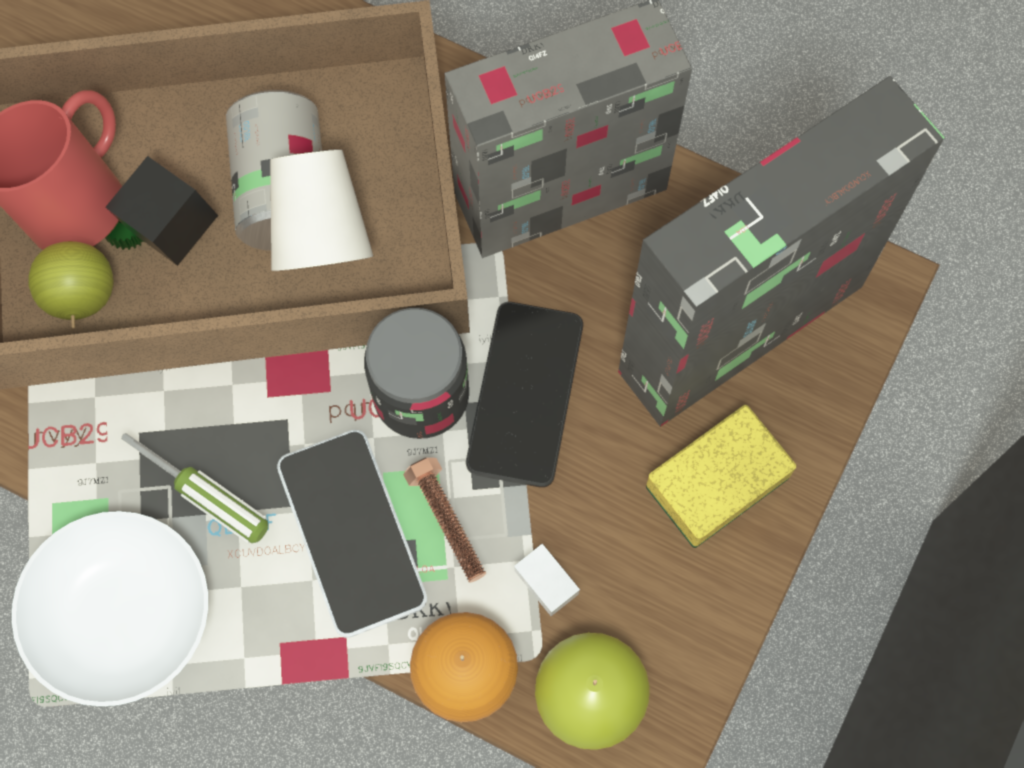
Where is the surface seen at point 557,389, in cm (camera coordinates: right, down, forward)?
(3.6, 0.4, 128.3)

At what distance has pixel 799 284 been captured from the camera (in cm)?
116.3

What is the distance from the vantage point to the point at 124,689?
1201mm

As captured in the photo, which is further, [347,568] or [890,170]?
[347,568]

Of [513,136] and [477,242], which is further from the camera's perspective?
[477,242]

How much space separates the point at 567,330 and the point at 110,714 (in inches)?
33.36

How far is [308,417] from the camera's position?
4.216ft

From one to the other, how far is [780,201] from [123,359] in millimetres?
529

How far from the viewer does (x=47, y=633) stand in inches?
47.99

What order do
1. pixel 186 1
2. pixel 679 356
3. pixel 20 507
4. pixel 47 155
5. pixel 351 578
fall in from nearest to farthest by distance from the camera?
pixel 679 356 → pixel 351 578 → pixel 47 155 → pixel 186 1 → pixel 20 507

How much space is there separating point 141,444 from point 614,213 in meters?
0.422

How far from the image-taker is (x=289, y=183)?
120.3cm

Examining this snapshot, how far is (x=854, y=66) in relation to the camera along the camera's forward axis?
209.8cm

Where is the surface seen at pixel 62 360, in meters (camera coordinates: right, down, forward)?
(-0.344, -0.018, 1.249)

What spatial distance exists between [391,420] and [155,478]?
0.192 meters

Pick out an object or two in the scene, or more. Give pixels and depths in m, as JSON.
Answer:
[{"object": "phone", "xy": [351, 533], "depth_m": 1.248}, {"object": "jar", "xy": [417, 373], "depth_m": 1.189}]

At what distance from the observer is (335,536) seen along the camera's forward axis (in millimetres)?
1247

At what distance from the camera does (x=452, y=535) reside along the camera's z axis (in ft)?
4.057
